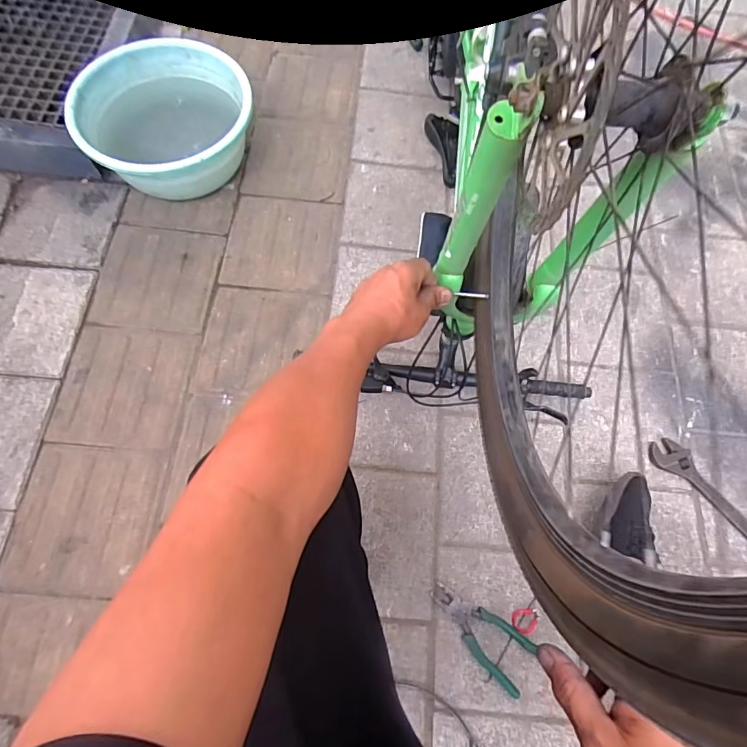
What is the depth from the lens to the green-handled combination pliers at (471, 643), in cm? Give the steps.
Edges: (434, 585), (518, 698)
Real span across the view: about 23.7 cm
Apparent span = sqrt((518 - 434)^2 + (698 - 585)^2) = 141 px
Focal length: about 450 px
Depth = focal length * real span / apparent span = 450 * 23.7 / 141 = 75.6 cm
